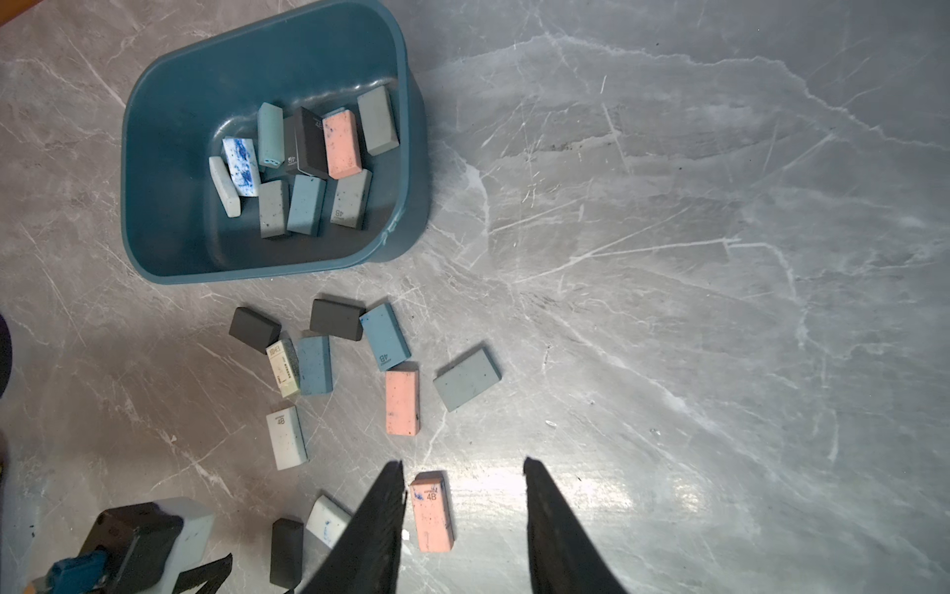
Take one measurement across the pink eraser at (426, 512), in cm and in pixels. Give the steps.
Real span ≈ 2.8 cm
Opposite edges: (413, 515), (451, 509)
Apparent span = √((451 − 413)² + (515 − 509)²) = 38 px
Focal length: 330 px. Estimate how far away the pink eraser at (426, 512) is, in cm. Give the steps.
Distance from the camera = focal length × real span ÷ apparent span = 330 × 2.8 ÷ 38 = 24.3 cm
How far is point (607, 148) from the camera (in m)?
0.23
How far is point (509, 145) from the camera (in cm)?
24.6
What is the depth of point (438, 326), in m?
0.26
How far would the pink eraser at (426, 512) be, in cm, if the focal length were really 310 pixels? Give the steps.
Distance from the camera = focal length × real span ÷ apparent span = 310 × 2.8 ÷ 38 = 22.8 cm
